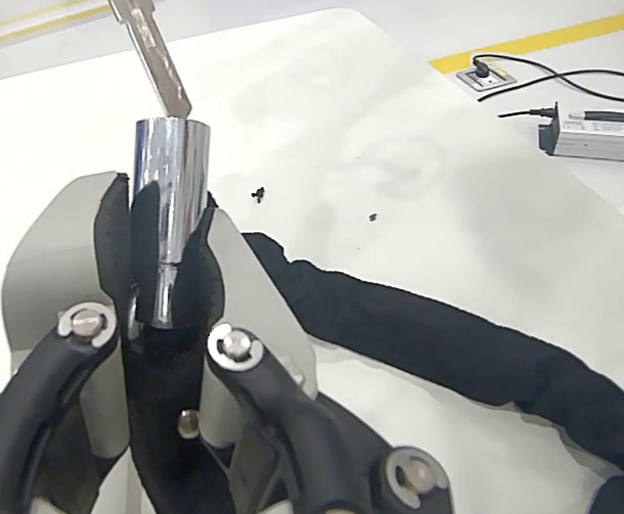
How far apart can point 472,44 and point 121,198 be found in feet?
6.280

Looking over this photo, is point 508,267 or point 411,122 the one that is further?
point 411,122

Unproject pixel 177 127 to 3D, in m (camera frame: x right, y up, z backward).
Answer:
(-0.032, 0.032, -0.117)

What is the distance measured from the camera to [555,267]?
28.5cm

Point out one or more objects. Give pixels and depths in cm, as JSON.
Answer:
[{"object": "key", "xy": [152, 46], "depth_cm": 12.1}, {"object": "chrome lock", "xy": [166, 185], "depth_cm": 11.6}]

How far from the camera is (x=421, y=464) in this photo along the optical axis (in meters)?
0.083

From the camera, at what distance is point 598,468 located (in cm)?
20.8

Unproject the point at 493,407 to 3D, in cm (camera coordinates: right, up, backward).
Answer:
(7.1, -6.0, -22.6)

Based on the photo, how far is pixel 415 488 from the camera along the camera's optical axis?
3.12 inches

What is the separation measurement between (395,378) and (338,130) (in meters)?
0.216

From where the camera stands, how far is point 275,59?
0.492 m

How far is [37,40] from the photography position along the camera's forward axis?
2.337 metres

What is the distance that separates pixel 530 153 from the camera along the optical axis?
0.361 meters

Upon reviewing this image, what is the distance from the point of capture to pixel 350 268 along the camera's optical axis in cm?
28.6

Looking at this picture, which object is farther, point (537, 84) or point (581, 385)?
point (537, 84)

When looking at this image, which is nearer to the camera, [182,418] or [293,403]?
[293,403]

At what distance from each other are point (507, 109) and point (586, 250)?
1349 mm

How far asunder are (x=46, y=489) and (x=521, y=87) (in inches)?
68.40
